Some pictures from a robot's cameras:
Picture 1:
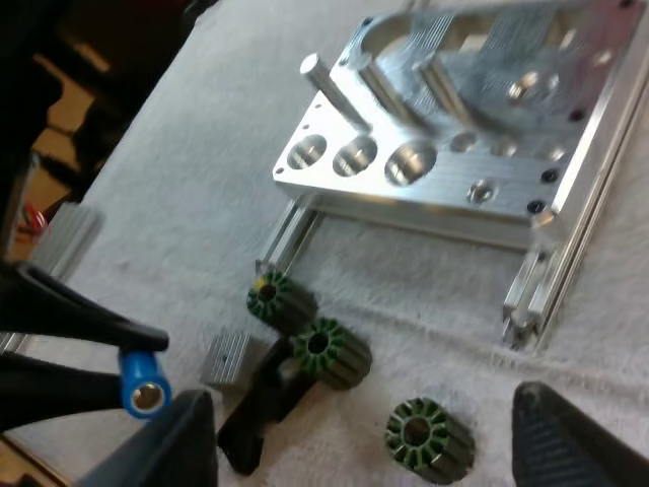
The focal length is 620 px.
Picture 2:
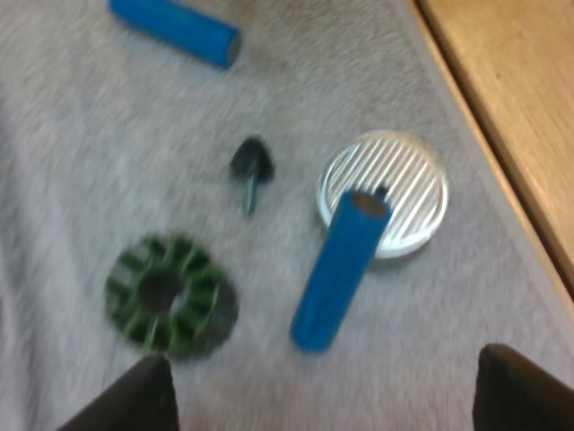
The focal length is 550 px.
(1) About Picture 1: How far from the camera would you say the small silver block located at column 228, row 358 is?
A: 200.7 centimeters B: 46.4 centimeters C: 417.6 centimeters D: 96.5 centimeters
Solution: B: 46.4 centimeters
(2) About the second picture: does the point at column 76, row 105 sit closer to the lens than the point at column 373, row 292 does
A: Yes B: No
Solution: B: No
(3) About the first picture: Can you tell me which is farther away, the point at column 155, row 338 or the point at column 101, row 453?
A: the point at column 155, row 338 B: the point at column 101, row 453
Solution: B: the point at column 101, row 453
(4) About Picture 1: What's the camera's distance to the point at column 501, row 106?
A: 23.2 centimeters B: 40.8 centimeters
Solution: B: 40.8 centimeters
